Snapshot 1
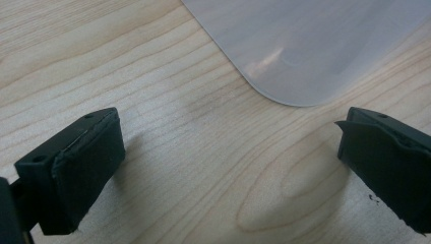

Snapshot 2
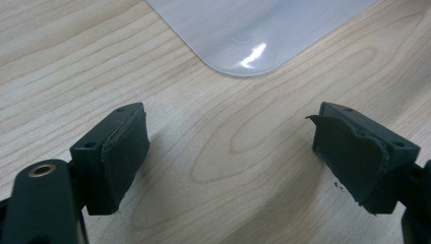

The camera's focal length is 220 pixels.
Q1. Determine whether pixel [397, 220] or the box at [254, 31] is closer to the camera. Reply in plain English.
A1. Pixel [397, 220], it seems.

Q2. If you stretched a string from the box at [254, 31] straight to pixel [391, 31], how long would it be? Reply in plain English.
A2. It comes to 84 millimetres.

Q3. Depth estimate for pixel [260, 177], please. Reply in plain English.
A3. About 97 millimetres from the camera.

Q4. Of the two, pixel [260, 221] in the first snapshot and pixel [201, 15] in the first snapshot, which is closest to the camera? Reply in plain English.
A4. Closer: pixel [260, 221] in the first snapshot

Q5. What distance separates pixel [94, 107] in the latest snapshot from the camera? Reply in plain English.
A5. Looks like 111 millimetres.

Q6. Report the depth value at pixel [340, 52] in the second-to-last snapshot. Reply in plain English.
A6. It's roughly 116 millimetres from the lens.

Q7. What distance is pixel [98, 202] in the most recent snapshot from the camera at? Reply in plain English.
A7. Depth: 66 millimetres.

